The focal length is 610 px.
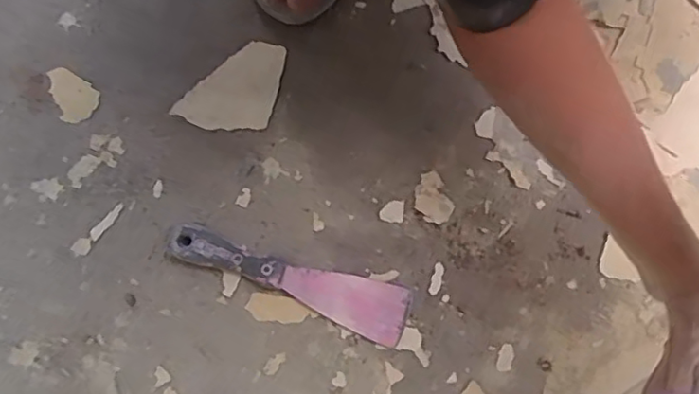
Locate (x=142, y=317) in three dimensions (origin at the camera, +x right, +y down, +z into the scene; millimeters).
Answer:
(-171, 100, 502)

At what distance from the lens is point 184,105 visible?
1.763 feet

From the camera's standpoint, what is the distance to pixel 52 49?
54.9 centimetres

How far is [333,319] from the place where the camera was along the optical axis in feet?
1.627

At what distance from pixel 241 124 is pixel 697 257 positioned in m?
0.363

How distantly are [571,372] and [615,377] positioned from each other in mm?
34

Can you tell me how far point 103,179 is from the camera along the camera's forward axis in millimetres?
524

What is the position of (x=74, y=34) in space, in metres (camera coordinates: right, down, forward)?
(-0.252, -0.149, 0.557)

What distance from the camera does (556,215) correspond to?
0.519 m

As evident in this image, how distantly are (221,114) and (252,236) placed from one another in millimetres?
114

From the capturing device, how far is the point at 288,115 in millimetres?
536

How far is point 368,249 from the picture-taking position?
514mm

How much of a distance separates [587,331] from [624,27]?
27.7cm

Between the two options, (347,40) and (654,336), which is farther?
(347,40)

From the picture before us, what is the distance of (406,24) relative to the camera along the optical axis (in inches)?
21.81

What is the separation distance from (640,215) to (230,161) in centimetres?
32.5

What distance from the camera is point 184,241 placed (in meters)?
0.495

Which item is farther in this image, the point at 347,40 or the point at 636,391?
the point at 347,40

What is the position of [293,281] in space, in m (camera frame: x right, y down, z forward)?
(-0.046, 0.070, 0.499)

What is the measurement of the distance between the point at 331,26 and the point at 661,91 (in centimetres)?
30.4
